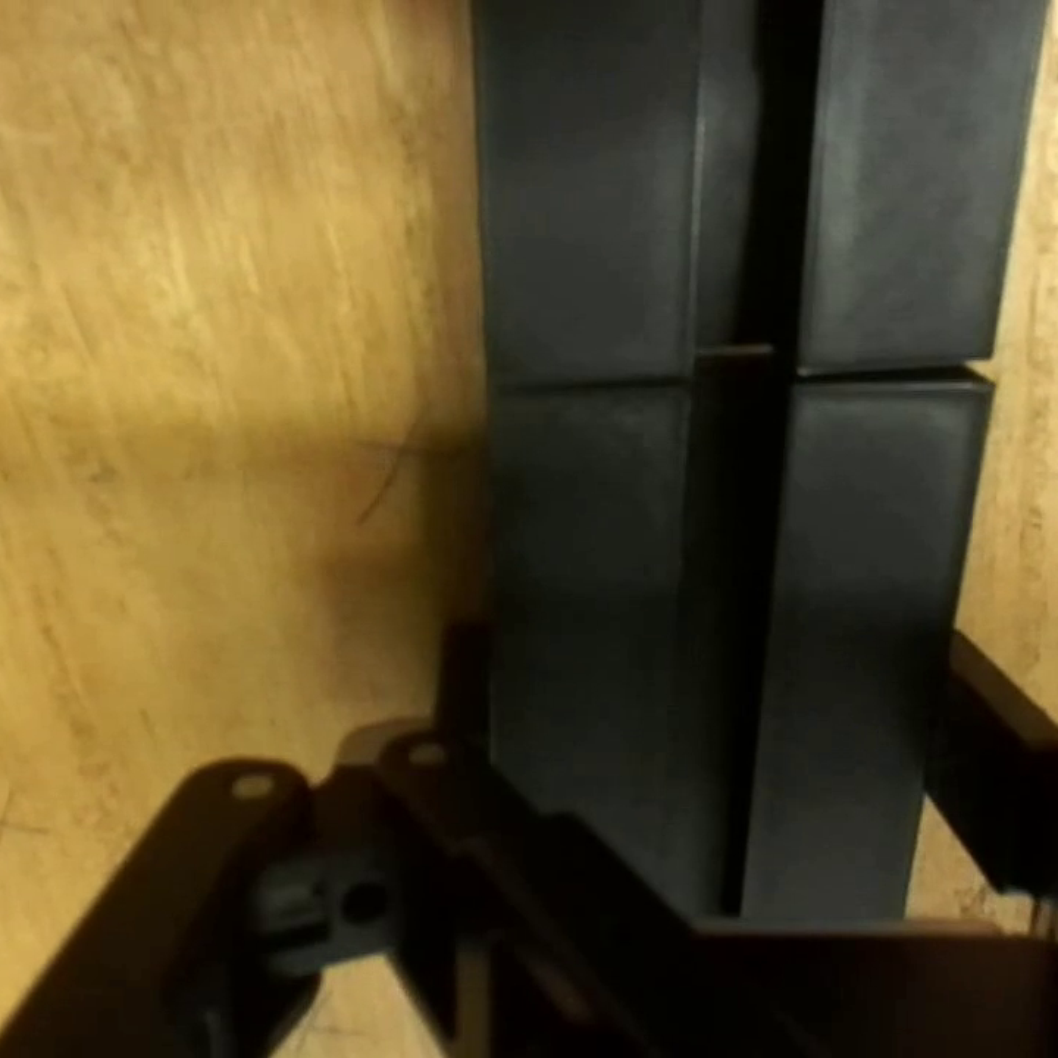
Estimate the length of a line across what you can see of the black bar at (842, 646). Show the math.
Real size: about 2.4 cm
Edges: (768, 639), (943, 657)
Apparent size = sqrt((943 - 768)^2 + (657 - 639)^2) = 176 px
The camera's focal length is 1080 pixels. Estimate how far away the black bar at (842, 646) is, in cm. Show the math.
Depth = focal length * real size / apparent size = 1080 * 2.4 / 176 = 14.7 cm
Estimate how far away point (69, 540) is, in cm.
15.3
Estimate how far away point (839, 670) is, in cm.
14.2
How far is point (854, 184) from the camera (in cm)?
11.9
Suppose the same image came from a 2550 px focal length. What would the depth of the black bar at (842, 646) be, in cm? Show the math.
Depth = focal length * real size / apparent size = 2550 * 2.4 / 176 = 34.8 cm
